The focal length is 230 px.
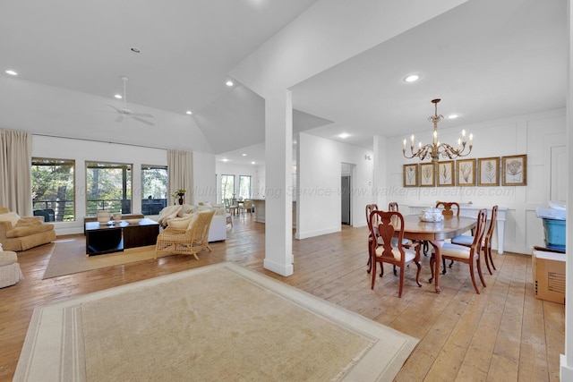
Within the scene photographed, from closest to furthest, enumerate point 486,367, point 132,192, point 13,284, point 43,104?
point 486,367, point 13,284, point 43,104, point 132,192

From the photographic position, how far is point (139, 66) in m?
4.00

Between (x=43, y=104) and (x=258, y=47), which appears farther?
(x=43, y=104)

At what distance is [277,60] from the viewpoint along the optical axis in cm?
324

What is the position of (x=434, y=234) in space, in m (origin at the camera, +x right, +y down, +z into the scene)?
(1.63, 0.48, 2.51)

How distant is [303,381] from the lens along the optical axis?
1.39 meters

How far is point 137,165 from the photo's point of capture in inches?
291

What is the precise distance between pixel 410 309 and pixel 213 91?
5.30 m

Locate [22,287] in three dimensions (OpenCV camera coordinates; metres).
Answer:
(-3.18, 1.17, 2.76)

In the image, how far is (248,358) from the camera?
158 cm

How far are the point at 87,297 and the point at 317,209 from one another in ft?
15.1

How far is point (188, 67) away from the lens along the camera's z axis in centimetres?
405

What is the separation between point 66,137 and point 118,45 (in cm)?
447

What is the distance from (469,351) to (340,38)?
3.06 m

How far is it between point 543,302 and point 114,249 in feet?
20.5

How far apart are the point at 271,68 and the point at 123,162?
6.25 m

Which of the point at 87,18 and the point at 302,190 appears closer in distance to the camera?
the point at 87,18

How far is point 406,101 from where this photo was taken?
3.66 metres

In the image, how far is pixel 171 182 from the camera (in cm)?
805

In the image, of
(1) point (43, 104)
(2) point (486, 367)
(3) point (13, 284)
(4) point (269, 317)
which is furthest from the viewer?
(1) point (43, 104)

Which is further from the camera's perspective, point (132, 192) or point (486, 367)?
point (132, 192)

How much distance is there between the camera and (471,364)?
154 centimetres

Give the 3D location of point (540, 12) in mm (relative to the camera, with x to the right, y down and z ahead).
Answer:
(2043, -1441, 1839)
